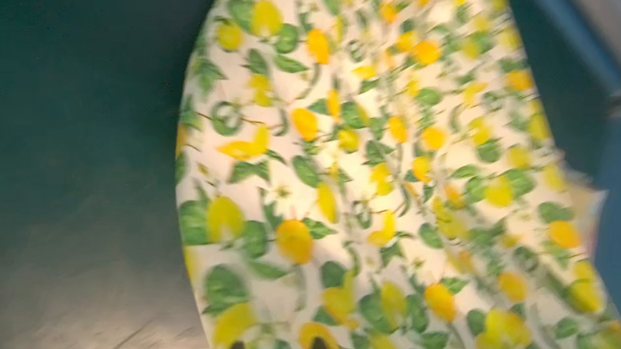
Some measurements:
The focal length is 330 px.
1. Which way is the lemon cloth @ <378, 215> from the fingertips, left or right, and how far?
Maybe 7.8 cm right.
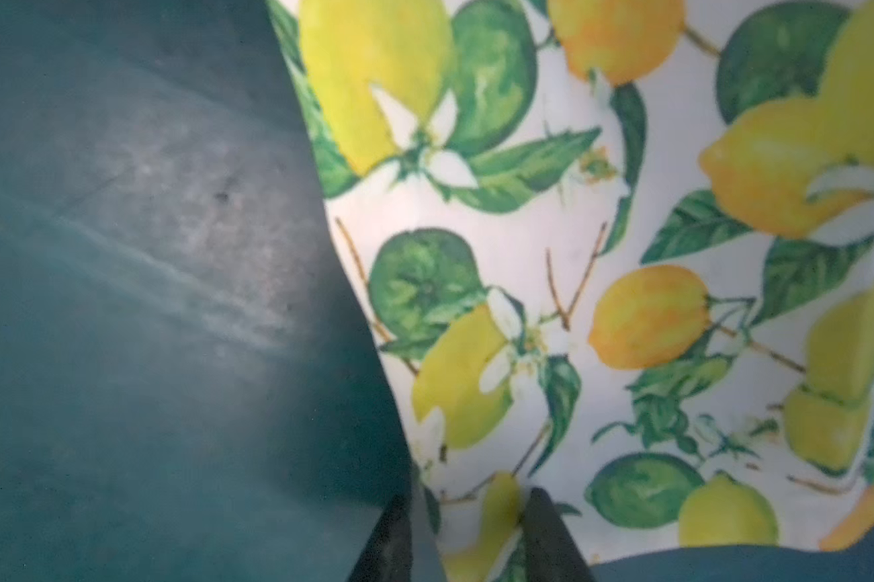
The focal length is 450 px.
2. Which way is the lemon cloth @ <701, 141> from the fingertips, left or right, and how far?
Maybe 3.9 cm right.
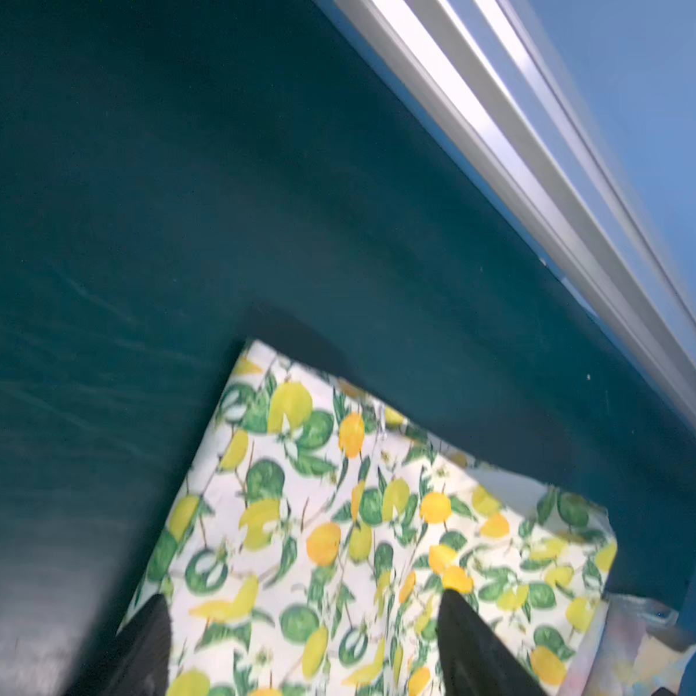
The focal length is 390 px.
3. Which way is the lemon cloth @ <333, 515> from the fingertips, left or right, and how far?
Maybe 1.4 cm right.
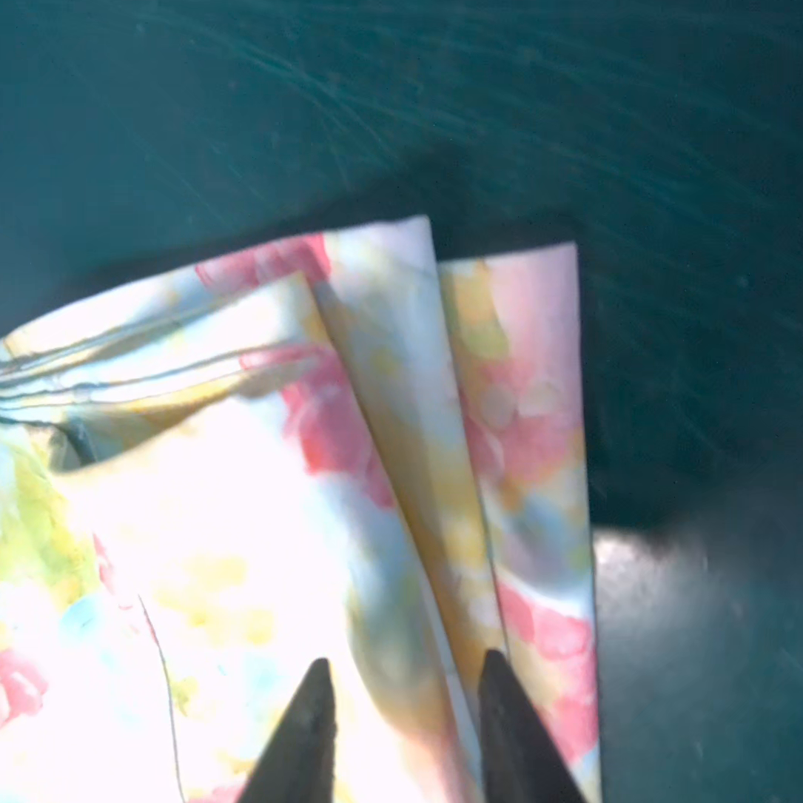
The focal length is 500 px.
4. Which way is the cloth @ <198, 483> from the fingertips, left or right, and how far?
Maybe 4.7 cm left.
